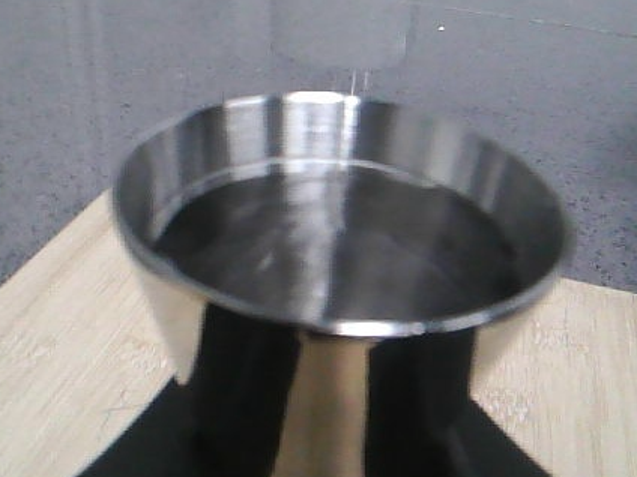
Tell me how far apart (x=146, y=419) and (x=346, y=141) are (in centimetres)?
4.1

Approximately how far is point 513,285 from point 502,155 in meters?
0.015

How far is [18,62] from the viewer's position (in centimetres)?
51.2

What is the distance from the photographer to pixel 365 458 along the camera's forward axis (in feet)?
0.252

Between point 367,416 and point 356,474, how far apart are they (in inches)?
0.57

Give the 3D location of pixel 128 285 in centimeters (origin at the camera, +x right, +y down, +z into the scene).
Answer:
(-7.4, 1.8, 29.1)

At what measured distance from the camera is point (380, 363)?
0.061 metres

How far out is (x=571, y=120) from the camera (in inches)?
20.10

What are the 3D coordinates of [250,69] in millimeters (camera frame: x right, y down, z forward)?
(-50, -125, 538)

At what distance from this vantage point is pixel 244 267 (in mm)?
97

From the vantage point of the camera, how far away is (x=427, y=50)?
611 mm

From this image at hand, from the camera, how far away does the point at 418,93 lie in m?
0.528

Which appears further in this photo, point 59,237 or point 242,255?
point 59,237

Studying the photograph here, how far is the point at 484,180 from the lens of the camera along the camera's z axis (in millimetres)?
87

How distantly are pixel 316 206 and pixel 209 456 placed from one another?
33 millimetres

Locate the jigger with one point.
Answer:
(335,288)

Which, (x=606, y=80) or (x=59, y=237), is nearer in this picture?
(x=59, y=237)
